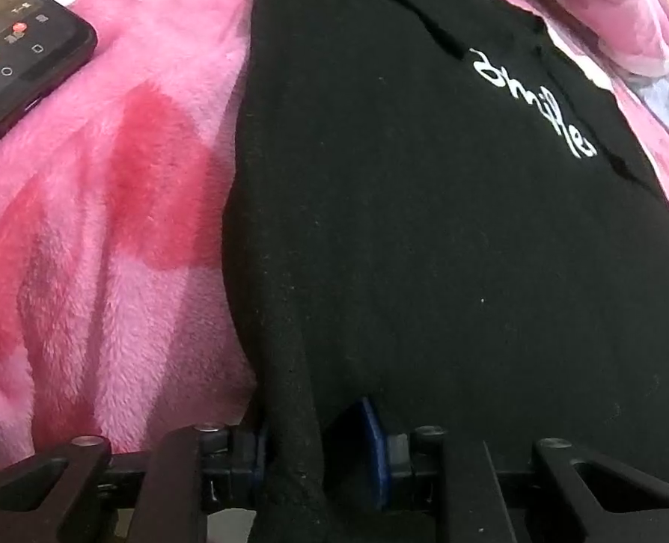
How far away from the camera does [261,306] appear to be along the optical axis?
0.422ft

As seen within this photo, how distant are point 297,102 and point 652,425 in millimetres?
219

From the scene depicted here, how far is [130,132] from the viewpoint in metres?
0.13

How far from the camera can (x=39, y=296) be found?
0.391ft

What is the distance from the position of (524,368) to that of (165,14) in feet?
0.60

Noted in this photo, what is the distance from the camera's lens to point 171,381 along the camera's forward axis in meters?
0.13

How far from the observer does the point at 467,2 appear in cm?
43.8

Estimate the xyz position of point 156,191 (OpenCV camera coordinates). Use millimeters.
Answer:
(-45, -21, 138)

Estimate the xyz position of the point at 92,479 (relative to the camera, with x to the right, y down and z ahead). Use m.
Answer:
(-0.038, 0.033, 0.079)

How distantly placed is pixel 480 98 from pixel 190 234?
0.23 m

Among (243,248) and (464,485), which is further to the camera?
(243,248)

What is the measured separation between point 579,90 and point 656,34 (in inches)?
12.73

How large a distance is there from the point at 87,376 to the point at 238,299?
42 mm

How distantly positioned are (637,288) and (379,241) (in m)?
0.21

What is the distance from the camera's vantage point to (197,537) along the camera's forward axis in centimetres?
6.8

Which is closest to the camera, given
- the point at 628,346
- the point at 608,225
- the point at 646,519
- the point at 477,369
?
the point at 646,519

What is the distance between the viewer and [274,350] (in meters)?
0.12

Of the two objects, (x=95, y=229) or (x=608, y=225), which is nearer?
(x=95, y=229)

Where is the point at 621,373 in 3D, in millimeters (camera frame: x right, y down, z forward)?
(137, 48, 240)

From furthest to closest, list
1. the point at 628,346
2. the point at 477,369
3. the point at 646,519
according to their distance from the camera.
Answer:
the point at 628,346, the point at 477,369, the point at 646,519

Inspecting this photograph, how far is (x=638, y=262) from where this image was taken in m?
0.33

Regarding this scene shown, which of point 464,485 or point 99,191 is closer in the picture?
point 464,485

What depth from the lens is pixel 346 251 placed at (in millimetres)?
167
